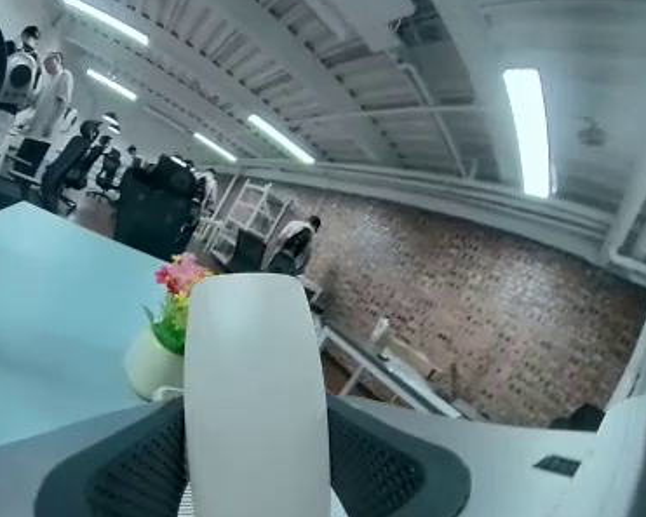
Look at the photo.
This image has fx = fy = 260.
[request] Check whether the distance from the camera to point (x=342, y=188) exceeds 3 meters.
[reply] Yes.
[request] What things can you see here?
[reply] Potted flowers, tables, office chairs, people, ceiling lights, a brick wall
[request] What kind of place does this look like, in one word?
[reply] Office
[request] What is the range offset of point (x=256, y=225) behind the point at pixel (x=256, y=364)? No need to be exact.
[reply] 5.1 meters.
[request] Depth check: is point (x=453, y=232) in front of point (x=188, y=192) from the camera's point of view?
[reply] No.
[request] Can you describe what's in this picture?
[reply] A tilted wide-angle view of an office-like room with a brick wall, showing a white and dark gripper in front of a small pot of colourful flowers on a table, with chairs and people in the background.
